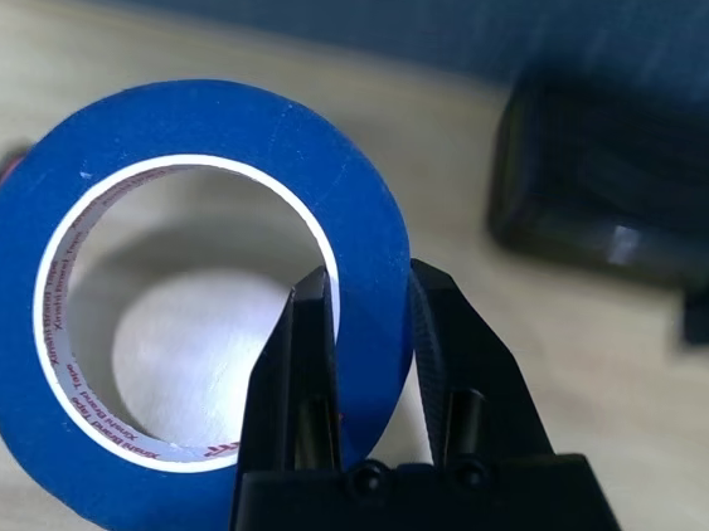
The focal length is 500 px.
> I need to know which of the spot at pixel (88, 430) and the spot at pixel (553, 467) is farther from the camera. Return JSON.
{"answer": "spot at pixel (88, 430)"}
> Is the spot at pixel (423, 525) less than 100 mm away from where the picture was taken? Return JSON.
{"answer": true}
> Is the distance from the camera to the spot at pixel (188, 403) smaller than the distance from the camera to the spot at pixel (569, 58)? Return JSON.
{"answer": true}
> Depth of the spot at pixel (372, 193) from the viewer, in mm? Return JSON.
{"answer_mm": 131}
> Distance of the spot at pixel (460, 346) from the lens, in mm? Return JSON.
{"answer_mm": 98}
